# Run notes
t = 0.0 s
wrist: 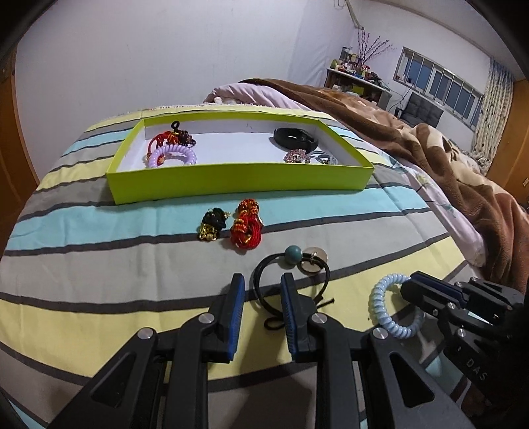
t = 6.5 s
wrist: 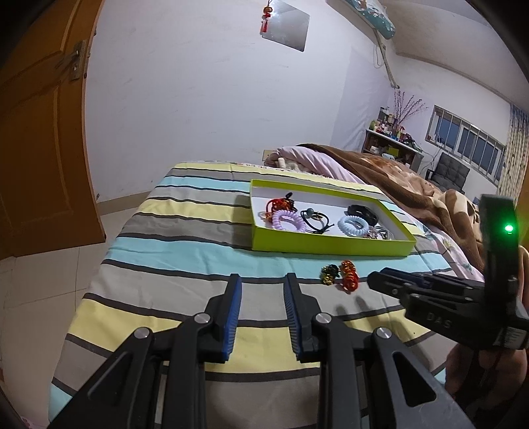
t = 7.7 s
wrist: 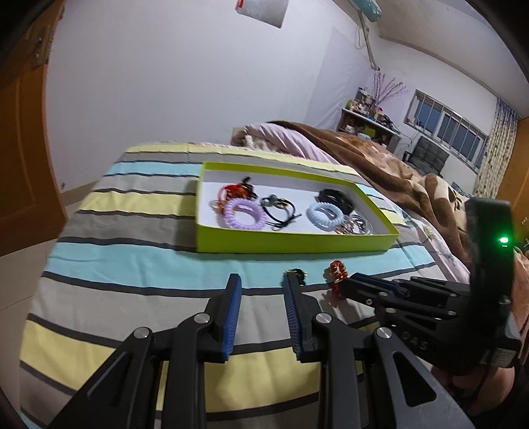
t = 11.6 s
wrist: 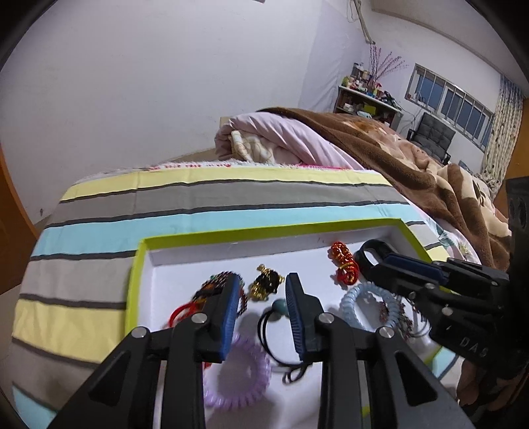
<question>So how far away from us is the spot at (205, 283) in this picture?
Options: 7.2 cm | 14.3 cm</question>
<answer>14.3 cm</answer>
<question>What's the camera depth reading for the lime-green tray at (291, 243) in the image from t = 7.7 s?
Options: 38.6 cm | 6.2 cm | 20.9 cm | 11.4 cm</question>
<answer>20.9 cm</answer>
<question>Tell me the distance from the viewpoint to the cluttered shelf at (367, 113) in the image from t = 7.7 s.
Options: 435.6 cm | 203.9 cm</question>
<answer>203.9 cm</answer>
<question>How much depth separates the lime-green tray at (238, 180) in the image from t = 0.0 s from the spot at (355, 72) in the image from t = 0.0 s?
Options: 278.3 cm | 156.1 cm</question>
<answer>156.1 cm</answer>
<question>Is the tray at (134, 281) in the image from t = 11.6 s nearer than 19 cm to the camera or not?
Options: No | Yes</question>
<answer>Yes</answer>
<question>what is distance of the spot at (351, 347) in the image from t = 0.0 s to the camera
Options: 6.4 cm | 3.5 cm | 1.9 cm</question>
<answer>6.4 cm</answer>
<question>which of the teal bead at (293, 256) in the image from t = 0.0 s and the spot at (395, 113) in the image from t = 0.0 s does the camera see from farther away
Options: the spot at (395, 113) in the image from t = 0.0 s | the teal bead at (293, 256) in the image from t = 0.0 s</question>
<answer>the spot at (395, 113) in the image from t = 0.0 s</answer>
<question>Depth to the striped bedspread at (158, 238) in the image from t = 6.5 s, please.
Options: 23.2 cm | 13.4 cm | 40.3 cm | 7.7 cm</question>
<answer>23.2 cm</answer>
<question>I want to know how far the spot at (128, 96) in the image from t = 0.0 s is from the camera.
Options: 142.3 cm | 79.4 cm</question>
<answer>79.4 cm</answer>
